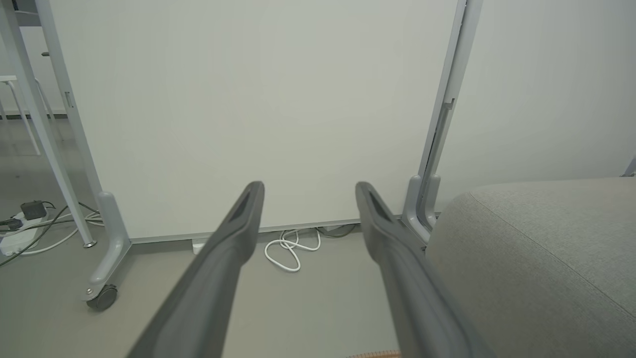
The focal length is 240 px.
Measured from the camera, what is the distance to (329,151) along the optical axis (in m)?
0.745

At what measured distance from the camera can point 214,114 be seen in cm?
63.4

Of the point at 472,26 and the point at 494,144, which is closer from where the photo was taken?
the point at 472,26

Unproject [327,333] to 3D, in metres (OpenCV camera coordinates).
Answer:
(0.023, 0.395, 0.584)

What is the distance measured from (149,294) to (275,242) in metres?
0.384

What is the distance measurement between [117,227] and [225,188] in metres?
0.337

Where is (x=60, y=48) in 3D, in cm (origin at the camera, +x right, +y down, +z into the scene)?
(-57.7, -27.4, 50.8)

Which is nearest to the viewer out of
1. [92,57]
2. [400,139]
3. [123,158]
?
[92,57]

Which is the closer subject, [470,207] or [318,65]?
[470,207]

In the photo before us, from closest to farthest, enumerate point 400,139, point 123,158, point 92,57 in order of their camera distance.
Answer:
1. point 92,57
2. point 123,158
3. point 400,139

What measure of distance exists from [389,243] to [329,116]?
2.137 ft

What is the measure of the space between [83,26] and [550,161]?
1.556m

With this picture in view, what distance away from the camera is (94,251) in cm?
77.9

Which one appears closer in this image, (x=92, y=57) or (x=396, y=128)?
(x=92, y=57)

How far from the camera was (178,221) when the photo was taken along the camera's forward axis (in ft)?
2.439

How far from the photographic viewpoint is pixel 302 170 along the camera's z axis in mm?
753

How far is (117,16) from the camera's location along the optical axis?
507mm

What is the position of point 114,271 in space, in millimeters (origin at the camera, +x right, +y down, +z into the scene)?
(-619, 305, 710)

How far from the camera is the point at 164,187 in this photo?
27.18 inches

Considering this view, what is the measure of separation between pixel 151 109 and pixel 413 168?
0.800 m

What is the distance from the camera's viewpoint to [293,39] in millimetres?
598

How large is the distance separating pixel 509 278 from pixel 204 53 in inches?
30.74

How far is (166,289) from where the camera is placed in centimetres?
66.5
